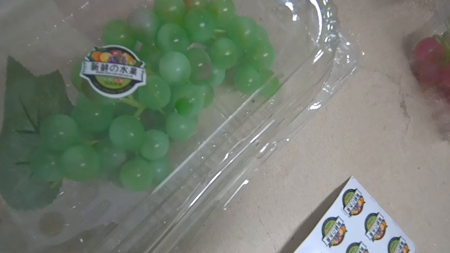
**Question:** Looking at the round fruit label at 112,71, how wide is it?
[1] 0.070 m
[2] 0.023 m
[3] 0.048 m
[4] 0.033 m
**Answer:** 2

